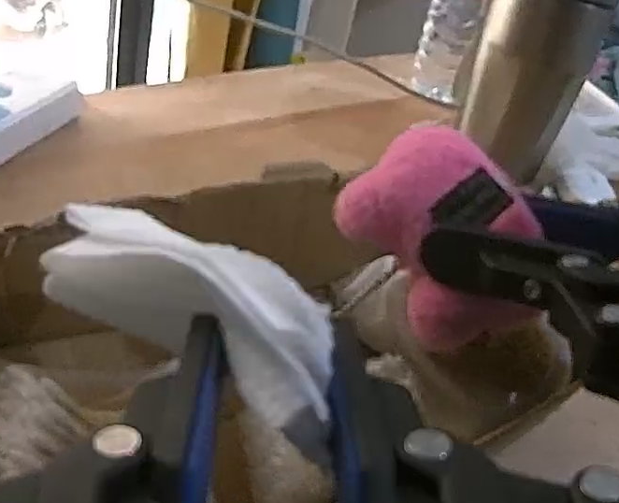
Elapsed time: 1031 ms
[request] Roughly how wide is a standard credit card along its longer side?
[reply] A standard credit card is about 8.6 centimetres along its longer side.
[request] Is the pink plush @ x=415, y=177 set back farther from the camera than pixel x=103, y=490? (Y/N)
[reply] Y
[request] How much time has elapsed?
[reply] 1031 ms
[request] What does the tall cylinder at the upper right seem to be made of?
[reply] It seems to be made of brushed metal, such as stainless steel.
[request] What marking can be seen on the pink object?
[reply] It has a dark, roughly rectangular patch or label on its side.
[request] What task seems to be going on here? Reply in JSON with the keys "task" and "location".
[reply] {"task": "handling soft items with grippers, perhaps packing or unpacking them", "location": "over an open box"}
